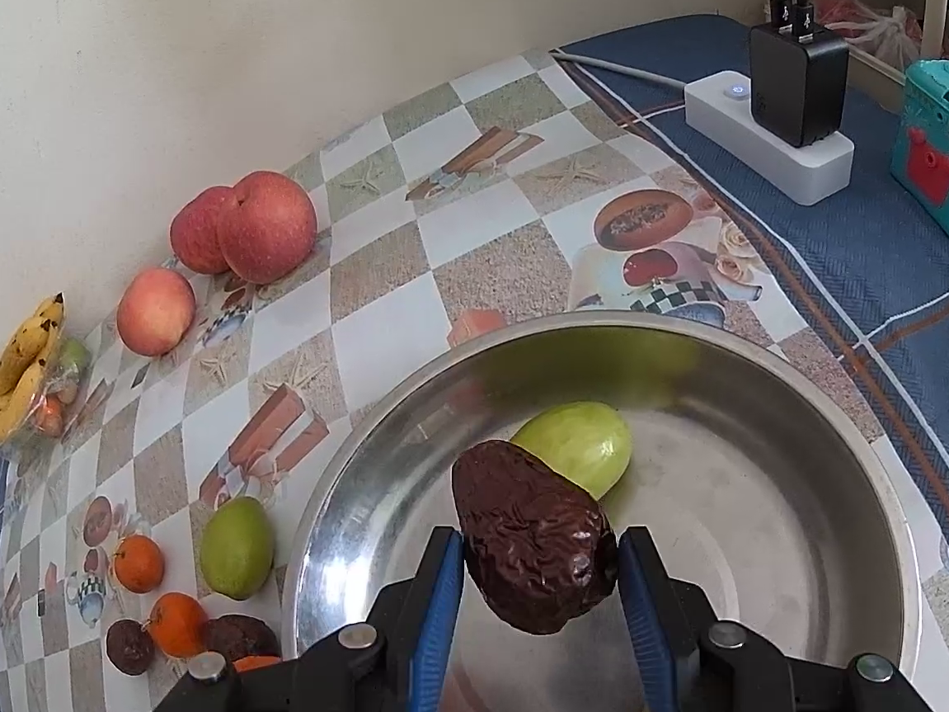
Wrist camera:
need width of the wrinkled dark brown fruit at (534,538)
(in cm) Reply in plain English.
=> From the image, the width of the wrinkled dark brown fruit at (534,538) is estimated at 3.3cm.
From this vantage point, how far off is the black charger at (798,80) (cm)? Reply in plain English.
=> The range from the camera to the black charger at (798,80) is 18.1cm.
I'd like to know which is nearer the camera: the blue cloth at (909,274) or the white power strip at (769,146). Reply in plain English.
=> From the camera's viewpoint, the closer of the blue cloth at (909,274) and the white power strip at (769,146) is the blue cloth.
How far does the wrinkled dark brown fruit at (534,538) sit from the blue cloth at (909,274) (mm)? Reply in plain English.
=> A string stretched from the blue cloth at (909,274) to the wrinkled dark brown fruit at (534,538) would measure 229mm.
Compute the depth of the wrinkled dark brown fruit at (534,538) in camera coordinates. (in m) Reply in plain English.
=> The distance from the camera to the wrinkled dark brown fruit at (534,538) is 0.107m.
